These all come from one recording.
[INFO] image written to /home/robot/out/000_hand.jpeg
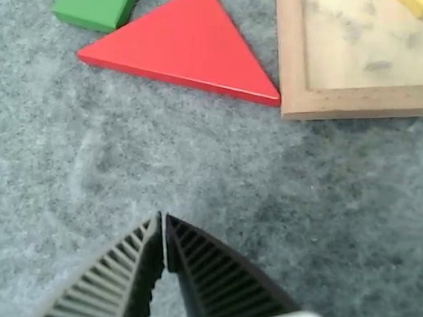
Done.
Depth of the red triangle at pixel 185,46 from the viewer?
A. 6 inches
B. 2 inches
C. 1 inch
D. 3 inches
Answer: A. 6 inches
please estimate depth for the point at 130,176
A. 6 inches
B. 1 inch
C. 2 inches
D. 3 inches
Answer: A. 6 inches
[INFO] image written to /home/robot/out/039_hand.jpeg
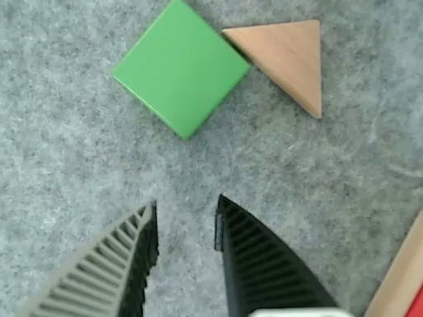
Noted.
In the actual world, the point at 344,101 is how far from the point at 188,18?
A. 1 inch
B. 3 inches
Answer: B. 3 inches
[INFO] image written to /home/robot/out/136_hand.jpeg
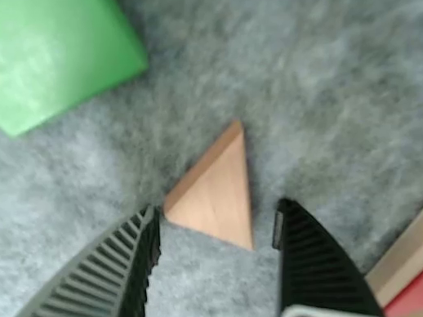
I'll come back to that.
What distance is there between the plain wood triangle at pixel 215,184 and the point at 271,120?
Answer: 1 inch
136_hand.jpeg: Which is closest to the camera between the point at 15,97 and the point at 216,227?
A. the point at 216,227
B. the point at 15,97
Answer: B. the point at 15,97
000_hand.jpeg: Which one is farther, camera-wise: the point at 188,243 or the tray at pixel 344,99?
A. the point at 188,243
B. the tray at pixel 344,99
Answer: B. the tray at pixel 344,99
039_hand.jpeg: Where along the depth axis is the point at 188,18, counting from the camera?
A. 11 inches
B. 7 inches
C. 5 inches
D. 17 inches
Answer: C. 5 inches
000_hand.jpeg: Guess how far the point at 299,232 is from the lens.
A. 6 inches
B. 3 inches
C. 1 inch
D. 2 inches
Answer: A. 6 inches
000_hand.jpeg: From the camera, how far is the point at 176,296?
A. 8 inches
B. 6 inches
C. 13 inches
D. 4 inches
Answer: B. 6 inches
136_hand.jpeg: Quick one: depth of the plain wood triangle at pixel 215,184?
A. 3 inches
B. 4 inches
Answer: B. 4 inches
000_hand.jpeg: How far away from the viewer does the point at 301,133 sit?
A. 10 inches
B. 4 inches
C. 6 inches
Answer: C. 6 inches
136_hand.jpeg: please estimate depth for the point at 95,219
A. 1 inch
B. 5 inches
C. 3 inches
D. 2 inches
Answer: B. 5 inches
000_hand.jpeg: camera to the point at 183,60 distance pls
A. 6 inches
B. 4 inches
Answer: A. 6 inches
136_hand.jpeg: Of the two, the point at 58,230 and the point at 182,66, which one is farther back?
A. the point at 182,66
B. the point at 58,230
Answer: B. the point at 58,230
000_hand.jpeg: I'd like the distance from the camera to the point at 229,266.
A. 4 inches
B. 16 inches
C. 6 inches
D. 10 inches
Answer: A. 4 inches
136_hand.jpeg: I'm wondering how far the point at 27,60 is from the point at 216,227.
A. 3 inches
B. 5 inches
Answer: A. 3 inches
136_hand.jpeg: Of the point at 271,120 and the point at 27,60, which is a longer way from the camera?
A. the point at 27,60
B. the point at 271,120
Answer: B. the point at 271,120
